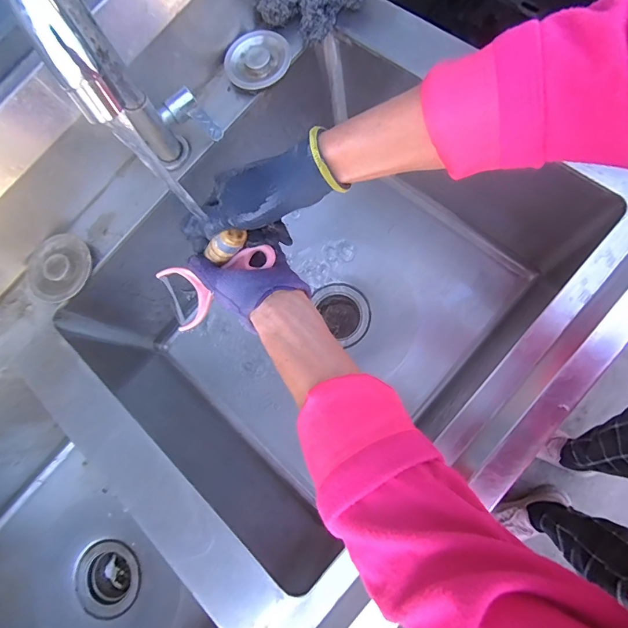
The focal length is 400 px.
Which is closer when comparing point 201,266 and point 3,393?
point 201,266

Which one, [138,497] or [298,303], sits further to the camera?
[138,497]

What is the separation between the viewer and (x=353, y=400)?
28.6 cm

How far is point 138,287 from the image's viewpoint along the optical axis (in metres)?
0.562

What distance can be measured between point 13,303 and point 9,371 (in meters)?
0.083

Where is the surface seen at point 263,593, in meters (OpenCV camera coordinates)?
(-0.046, 0.259, 0.367)

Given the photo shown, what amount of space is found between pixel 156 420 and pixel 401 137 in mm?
397

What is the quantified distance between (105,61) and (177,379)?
0.450m

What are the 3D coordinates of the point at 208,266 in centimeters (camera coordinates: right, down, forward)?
(-10.2, -4.6, 38.5)

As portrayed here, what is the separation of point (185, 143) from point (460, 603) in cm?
52.1

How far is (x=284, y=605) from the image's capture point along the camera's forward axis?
361mm

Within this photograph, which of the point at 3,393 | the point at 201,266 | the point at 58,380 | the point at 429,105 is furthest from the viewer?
the point at 3,393

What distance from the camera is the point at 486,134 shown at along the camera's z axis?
0.887ft

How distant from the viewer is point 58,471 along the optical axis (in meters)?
0.688

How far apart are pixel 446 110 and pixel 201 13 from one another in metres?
0.358

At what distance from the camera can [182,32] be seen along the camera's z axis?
0.451 metres

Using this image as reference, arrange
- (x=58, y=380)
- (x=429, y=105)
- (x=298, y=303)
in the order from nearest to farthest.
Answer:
(x=429, y=105) → (x=298, y=303) → (x=58, y=380)

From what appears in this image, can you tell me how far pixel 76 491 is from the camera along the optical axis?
676 millimetres

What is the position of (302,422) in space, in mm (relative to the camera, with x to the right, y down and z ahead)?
(-9, 80, 291)

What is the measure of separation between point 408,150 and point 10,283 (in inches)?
19.71

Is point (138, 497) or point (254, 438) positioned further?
point (254, 438)

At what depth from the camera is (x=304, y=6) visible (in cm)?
47.7

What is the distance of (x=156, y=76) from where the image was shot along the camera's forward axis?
45.7 cm
